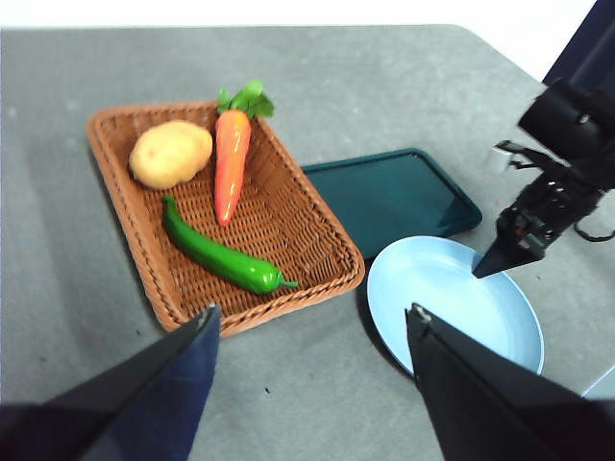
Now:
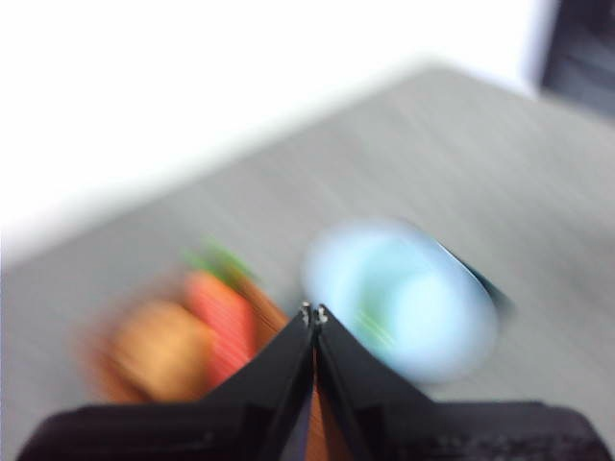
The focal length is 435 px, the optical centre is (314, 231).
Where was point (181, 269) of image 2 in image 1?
[189, 98]
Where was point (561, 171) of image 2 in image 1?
hidden
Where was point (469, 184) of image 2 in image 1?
[475, 125]
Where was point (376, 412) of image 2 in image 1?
on the gripper
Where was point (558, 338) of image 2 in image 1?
hidden
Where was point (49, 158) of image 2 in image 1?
out of view
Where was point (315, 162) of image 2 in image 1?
[340, 57]
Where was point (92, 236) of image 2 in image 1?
[100, 39]
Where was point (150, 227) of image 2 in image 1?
[163, 52]
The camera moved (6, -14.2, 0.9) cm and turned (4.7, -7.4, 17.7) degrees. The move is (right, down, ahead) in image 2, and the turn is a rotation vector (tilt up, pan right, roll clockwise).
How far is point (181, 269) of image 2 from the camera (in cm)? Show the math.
In image 1: (189, 98)
Lens distortion: small
Without the rotation = (189, 98) rotated by (-4.7, 7.4, -17.7) degrees = (222, 173)
Parallax in y = 173 - 269 = -96 px
Pixels from centre = 173 - 231 = -58 px
Depth = (focal length · move down - pixels from centre · move ahead) / parallax = (435 · (-14.2) - (-58) · 0.9) / (-96) = (-6177 - (-52.2)) / (-96) = -6124.8 / (-96) = 63.8 cm
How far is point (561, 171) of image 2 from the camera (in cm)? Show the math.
In image 1: hidden, so can't triangulate
Depth ≈ 77.0 cm
